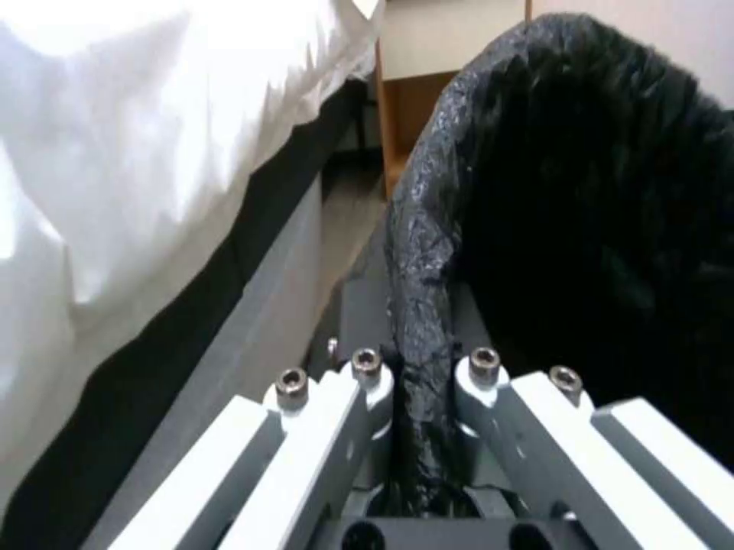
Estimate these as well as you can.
viewer distance to the point at <674, 40> ... 1121 mm
estimated depth of the point at <339, 205> ... 1188 mm
point-to-point distance the point at <135, 67>–the point at <470, 456> ... 258 mm
depth of the point at <35, 497> ... 233 mm
